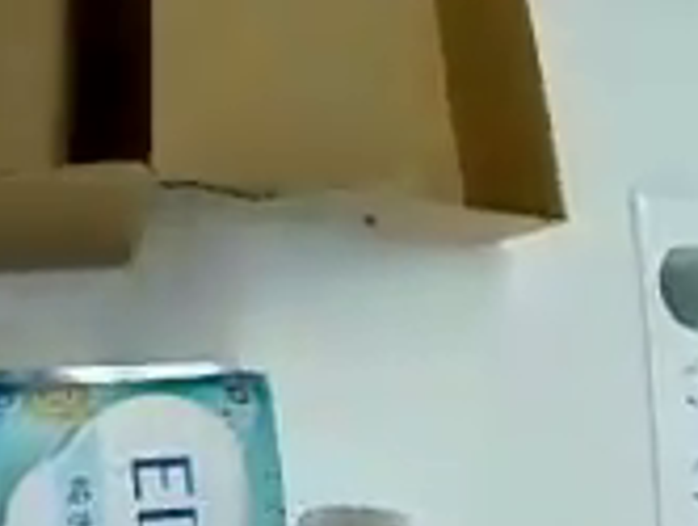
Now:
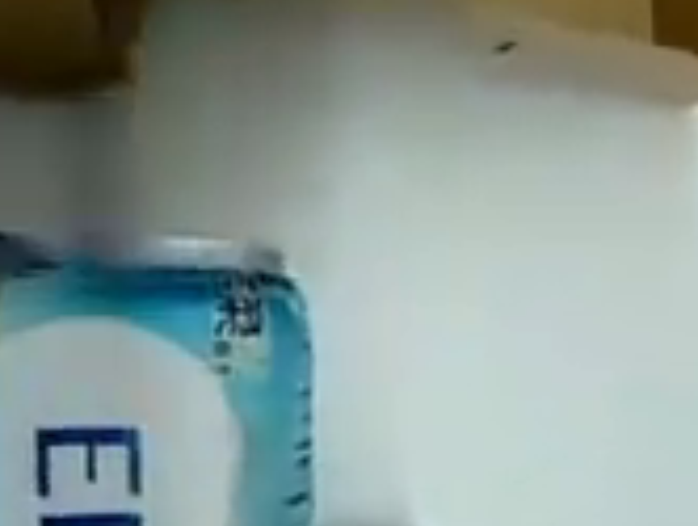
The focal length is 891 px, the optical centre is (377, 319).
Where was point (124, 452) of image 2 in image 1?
[183, 471]
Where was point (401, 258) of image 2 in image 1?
[318, 363]
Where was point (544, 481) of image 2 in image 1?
[433, 502]
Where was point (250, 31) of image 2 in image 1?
[204, 224]
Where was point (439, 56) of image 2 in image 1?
[327, 229]
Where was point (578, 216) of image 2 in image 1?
[430, 323]
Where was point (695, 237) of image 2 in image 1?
[512, 327]
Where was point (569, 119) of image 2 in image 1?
[416, 260]
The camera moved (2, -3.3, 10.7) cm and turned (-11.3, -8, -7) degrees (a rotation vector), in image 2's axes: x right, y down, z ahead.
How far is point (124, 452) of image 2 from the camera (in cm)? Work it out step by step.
In image 1: (183, 471)
Lens distortion: too large to triangulate
Depth by eye ≈ 14.0 cm
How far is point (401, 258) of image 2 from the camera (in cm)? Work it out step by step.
In image 1: (318, 363)
Lens distortion: small
Without the rotation = (318, 363) rotated by (11.3, 8, 7) degrees = (449, 186)
Shift in y = 186 - 258 = -72 px
Pixels from centre = 186 - 319 = -133 px
Depth = (focal length · move down - pixels from centre · move ahead) / shift = (891 · (-3.3) - (-133) · 10.7) / (-72) = (-2940.3 - (-1423.1)) / (-72) = -1517.2 / (-72) = 21.1 cm
